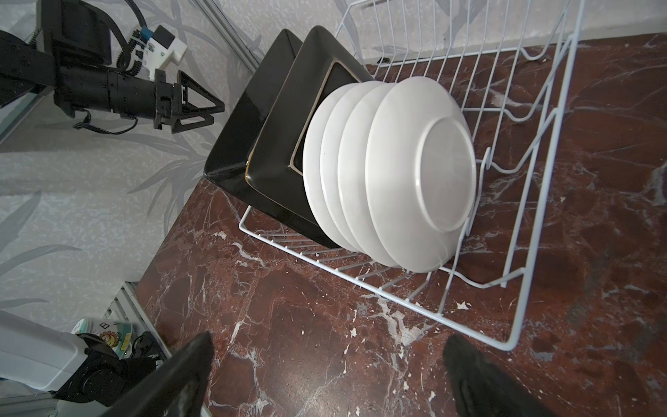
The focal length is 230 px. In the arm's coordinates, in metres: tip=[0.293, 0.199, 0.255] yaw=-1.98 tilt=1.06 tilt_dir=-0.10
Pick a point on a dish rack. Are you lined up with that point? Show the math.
Dish rack: at (350, 265)
Going straight down, the gripper lands at: (418, 348)
Offset right in the picture: about -0.080 m
Offset up in the picture: about 0.106 m
Picture right, in the arm's axes = (cos(yaw), sin(yaw)) = (cos(-1.98), sin(-1.98)) = (-0.398, -0.917)
Picture up, in the arm's axes = (-sin(yaw), cos(yaw)) = (0.917, -0.398)
Move = offset right * picture right + offset up * picture up = -0.080 * (-0.398, -0.917) + 0.106 * (0.917, -0.398) = (0.129, 0.031) m
New position = tip + move = (0.293, 0.199) + (0.129, 0.031) = (0.422, 0.230) m
Distance to move = sqrt(0.129^2 + 0.031^2) = 0.133 m
Lined up (within 0.02 m)? 0.133 >= 0.02, so no
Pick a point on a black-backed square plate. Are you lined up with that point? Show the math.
Black-backed square plate: at (325, 68)
Going straight down, the gripper lands at: (418, 348)
Offset right in the picture: about -0.022 m
Offset up in the picture: about 0.262 m
Picture right, in the arm's axes = (cos(yaw), sin(yaw)) = (cos(-1.98), sin(-1.98)) = (-0.398, -0.917)
Picture up, in the arm's axes = (-sin(yaw), cos(yaw)) = (0.917, -0.398)
Move = offset right * picture right + offset up * picture up = -0.022 * (-0.398, -0.917) + 0.262 * (0.917, -0.398) = (0.249, -0.084) m
New position = tip + move = (0.293, 0.199) + (0.249, -0.084) = (0.542, 0.115) m
Distance to move = sqrt(0.249^2 + (-0.084)^2) = 0.263 m
Lined up (within 0.02 m)? 0.263 >= 0.02, so no
